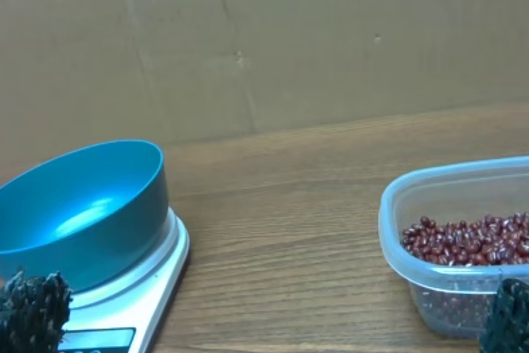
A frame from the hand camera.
> Compared with the jaws, is the bowl @ column 65, row 237 on the left or the right? Use a full sentence.
Aligning the TCP with the bowl @ column 65, row 237 requires a shift to the left.
> Horizontal alignment with the scale @ column 119, row 309 requires moving which way, left or right? Use a full sentence.
Measured against the claw, the scale @ column 119, row 309 lies left.
> How far forward is the bowl @ column 65, row 237, measured from the fingertips along where the gripper points, in millimeters? Use a full sentence.
Depth-wise, along the approach, the bowl @ column 65, row 237 lies in front of the fingers by 174mm.
> How far forward until the jaws are level with the scale @ column 119, row 309, in millimeters? Use a full sentence.
Counting only the direction the gripper points, the scale @ column 119, row 309 is ahead of the jaw tips by 182mm.
> What's the image-vertical offset of the scale @ column 119, row 309 from the gripper's line in the wrist camera, in millimeters? Use a full sentence.
In tool coordinates, the vertical delta from the gripper's pointing axis to the scale @ column 119, row 309 is 191mm down.
